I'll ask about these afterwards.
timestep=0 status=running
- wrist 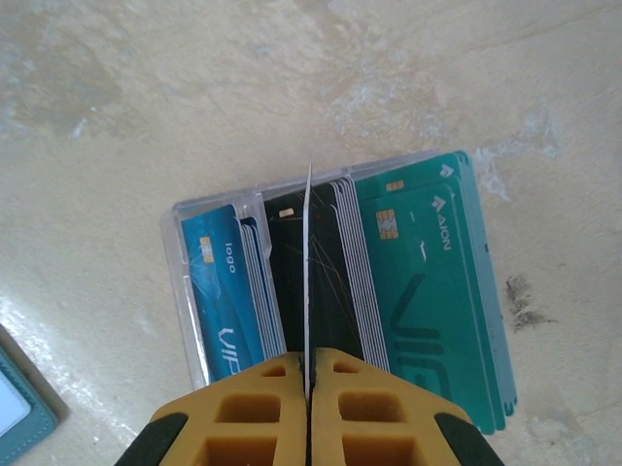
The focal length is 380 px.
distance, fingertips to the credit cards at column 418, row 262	0.06 m
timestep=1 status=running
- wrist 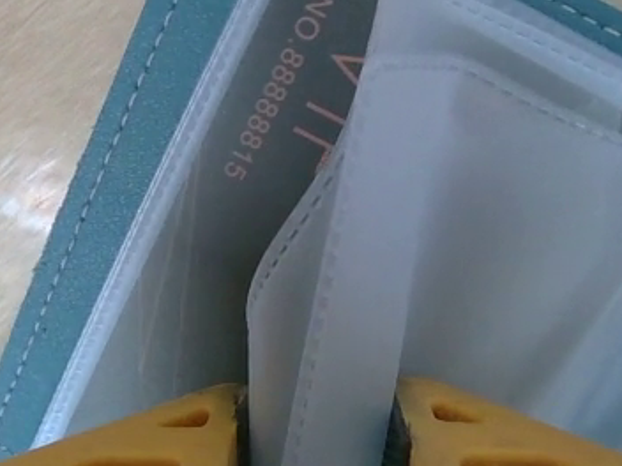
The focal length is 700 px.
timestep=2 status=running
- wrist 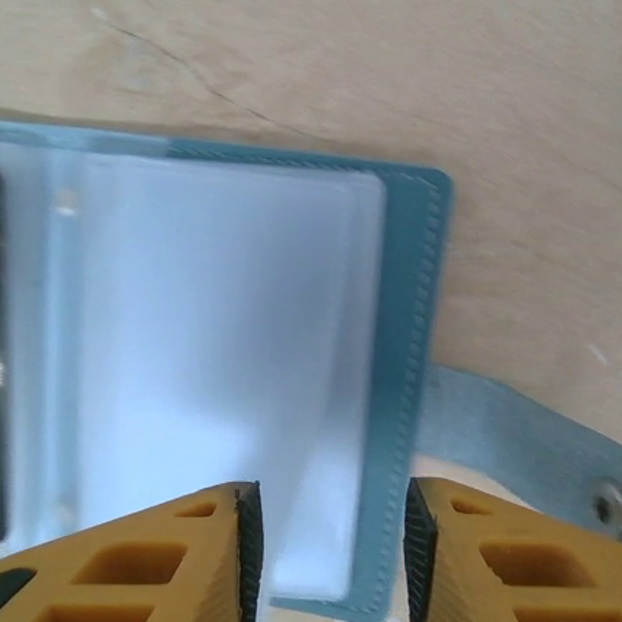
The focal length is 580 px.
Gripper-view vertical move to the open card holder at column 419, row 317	up
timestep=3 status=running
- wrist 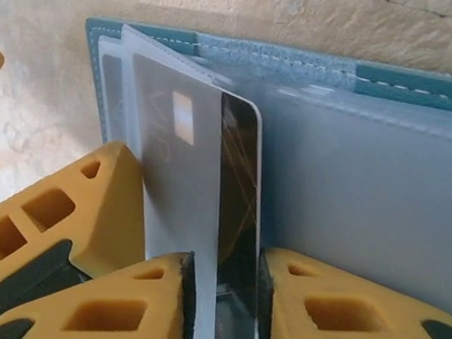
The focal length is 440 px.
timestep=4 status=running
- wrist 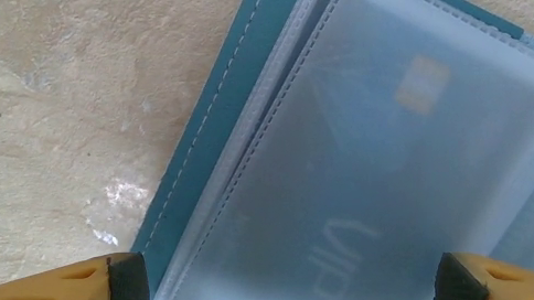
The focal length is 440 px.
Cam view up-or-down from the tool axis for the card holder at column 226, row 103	up
